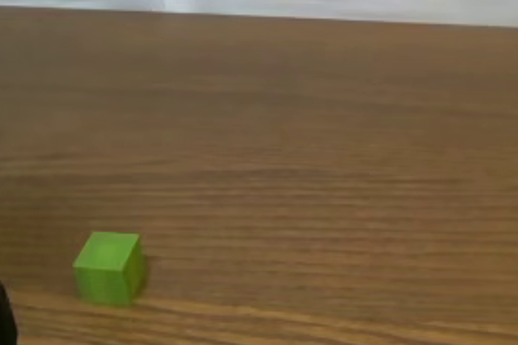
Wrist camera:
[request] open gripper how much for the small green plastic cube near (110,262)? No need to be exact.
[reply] 4 cm
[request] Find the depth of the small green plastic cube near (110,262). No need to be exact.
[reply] 31 cm
